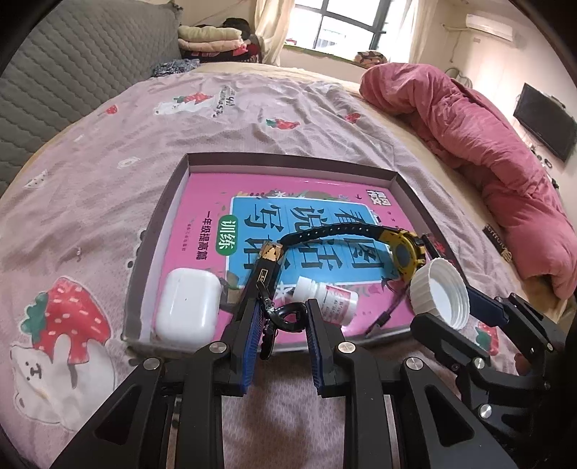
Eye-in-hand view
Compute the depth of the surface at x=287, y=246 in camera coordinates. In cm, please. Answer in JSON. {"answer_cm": 20.5}
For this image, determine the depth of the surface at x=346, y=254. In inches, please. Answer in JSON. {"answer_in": 8.3}
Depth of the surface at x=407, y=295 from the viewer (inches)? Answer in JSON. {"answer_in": 7.5}
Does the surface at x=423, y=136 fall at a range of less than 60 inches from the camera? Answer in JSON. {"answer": true}
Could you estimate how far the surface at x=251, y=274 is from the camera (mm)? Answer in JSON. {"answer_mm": 160}
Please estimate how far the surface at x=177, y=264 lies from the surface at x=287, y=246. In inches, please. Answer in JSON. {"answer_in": 3.9}
